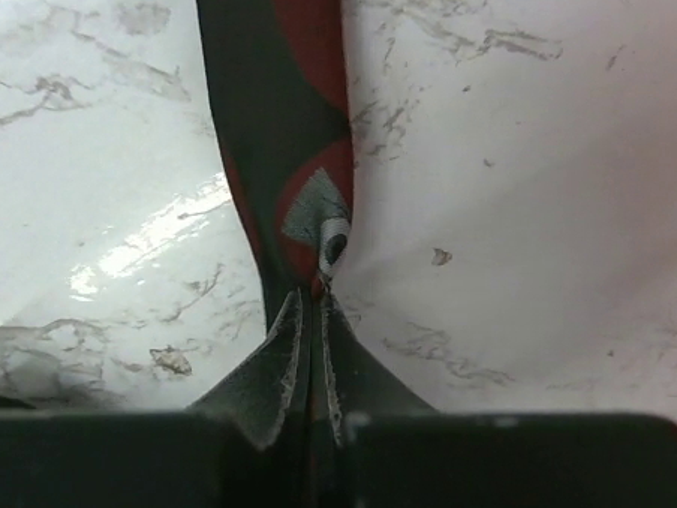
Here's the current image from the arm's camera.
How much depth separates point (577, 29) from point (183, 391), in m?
0.037 m
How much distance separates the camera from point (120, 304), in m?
0.162 m
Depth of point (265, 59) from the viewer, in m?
0.134 m
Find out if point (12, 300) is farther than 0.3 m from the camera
no
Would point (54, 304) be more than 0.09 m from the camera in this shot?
yes
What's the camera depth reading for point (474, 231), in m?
0.156 m
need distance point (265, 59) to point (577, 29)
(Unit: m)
0.074 m
